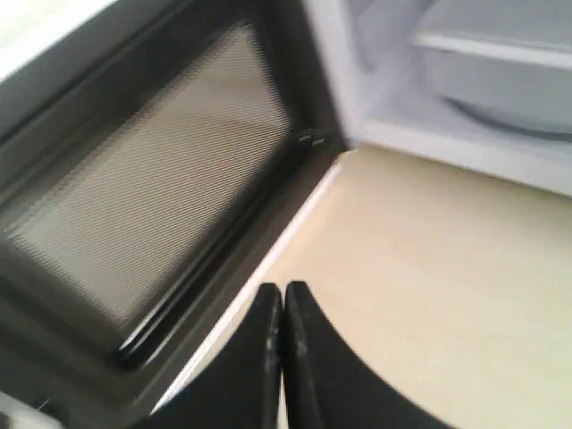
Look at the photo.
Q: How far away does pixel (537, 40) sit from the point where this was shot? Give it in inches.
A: It's roughly 14.1 in from the lens.
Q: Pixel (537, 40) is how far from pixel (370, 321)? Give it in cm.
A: About 26.3 cm apart.
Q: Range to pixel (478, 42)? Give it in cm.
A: It's roughly 38.1 cm from the lens.
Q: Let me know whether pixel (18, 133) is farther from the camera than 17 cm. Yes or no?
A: Yes
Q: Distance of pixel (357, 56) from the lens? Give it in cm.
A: 39.3 cm from the camera.
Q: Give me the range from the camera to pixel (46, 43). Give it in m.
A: Pixel (46, 43) sits about 0.234 m away.
